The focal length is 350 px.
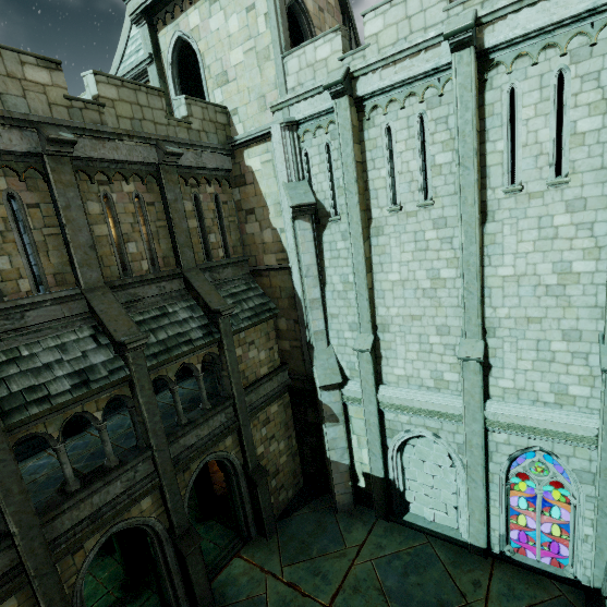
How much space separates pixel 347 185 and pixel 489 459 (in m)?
9.67

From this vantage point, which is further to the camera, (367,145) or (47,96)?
(367,145)

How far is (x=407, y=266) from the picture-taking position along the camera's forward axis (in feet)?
36.7

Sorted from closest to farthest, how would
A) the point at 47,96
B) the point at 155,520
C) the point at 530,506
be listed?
the point at 47,96 → the point at 155,520 → the point at 530,506

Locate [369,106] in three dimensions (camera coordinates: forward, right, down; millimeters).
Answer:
(10784, 2018, -5952)

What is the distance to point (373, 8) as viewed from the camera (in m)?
9.92

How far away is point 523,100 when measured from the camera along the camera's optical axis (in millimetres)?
8728

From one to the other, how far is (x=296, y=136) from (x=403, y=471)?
1293 cm

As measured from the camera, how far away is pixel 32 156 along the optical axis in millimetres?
8666

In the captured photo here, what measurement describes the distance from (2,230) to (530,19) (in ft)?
43.0

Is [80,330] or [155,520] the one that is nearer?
[80,330]

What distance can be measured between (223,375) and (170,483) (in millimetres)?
3651

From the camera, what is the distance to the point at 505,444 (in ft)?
33.7

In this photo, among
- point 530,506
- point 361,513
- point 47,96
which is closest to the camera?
point 47,96

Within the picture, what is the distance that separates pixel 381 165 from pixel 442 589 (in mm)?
13308

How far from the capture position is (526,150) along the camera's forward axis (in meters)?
8.90

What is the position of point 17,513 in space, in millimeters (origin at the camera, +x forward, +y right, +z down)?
(7151, -5959, 4401)

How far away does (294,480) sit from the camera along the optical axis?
1512 cm

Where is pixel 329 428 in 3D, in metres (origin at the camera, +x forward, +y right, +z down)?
(13.26, 1.01, 4.85)

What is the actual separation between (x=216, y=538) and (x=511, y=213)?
15601mm

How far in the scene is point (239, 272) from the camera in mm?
14335

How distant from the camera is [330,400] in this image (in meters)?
13.1
